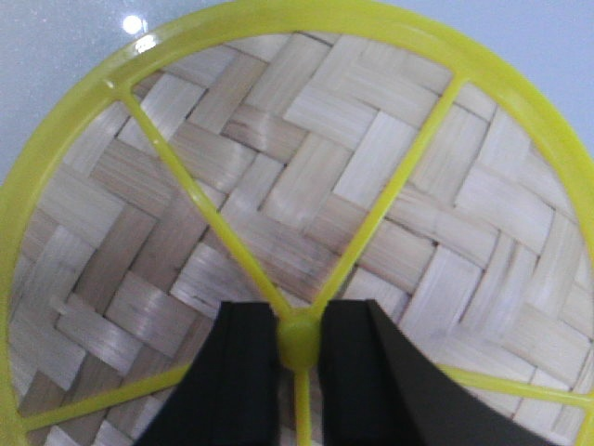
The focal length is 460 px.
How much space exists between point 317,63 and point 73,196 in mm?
90

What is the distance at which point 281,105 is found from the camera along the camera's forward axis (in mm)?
147

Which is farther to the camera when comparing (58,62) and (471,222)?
(58,62)

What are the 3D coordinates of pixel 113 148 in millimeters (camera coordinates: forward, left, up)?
(149, 58, 21)

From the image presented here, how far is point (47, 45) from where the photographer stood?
177 millimetres

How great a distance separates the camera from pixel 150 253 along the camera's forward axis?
13.9 centimetres

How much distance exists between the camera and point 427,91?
0.149 meters

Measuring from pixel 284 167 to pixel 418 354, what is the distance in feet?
0.236

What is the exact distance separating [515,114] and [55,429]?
0.583 feet

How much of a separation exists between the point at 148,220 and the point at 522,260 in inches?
4.58

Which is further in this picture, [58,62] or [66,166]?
[58,62]

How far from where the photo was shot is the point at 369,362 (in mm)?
92

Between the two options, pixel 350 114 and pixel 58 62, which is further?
pixel 58 62

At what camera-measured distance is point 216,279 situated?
0.439ft

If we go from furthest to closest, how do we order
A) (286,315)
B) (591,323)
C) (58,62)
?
1. (58,62)
2. (591,323)
3. (286,315)

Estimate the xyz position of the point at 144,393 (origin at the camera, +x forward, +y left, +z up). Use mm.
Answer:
(136, 44, -53)

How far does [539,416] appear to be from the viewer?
5.61 inches

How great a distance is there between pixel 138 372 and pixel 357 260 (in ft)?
0.238

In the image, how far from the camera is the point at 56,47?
0.177 metres

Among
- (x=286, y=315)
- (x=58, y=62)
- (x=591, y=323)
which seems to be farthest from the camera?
(x=58, y=62)

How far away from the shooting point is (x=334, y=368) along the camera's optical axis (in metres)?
0.091

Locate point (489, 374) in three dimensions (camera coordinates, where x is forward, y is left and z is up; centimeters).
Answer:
(13.8, -5.8, -4.9)

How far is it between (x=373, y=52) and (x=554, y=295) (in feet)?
0.318
